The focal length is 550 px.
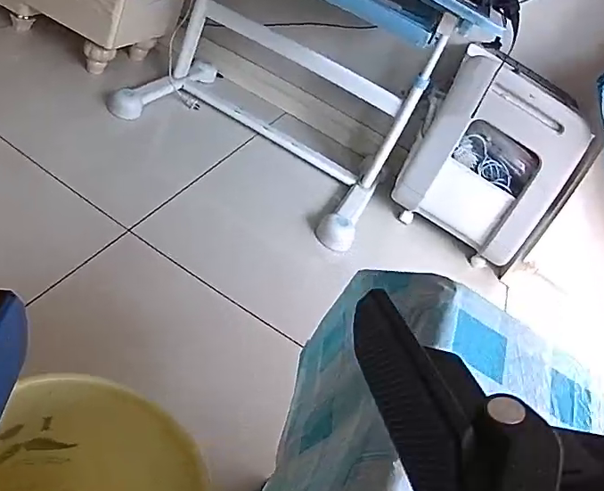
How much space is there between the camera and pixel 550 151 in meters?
1.169

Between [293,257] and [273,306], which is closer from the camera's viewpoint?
[273,306]

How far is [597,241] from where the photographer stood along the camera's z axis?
4.039 ft

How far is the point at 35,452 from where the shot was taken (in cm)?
50.8

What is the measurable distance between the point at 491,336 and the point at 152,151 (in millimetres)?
933

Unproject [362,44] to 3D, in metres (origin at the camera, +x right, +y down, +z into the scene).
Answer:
(0.176, -0.532, 1.411)

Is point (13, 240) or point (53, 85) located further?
point (53, 85)

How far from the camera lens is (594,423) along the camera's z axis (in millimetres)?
422

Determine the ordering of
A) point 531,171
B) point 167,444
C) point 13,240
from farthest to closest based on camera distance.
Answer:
1. point 531,171
2. point 13,240
3. point 167,444

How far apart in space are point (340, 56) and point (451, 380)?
1456mm

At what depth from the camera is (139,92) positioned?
50.17 inches

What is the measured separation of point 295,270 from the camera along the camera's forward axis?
1099 mm

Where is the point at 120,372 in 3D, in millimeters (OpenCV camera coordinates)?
(-255, 192, 758)

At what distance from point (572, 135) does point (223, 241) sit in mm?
817

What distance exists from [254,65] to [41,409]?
132.0cm

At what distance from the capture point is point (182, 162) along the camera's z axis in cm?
120.5

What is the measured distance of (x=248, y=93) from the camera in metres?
1.593
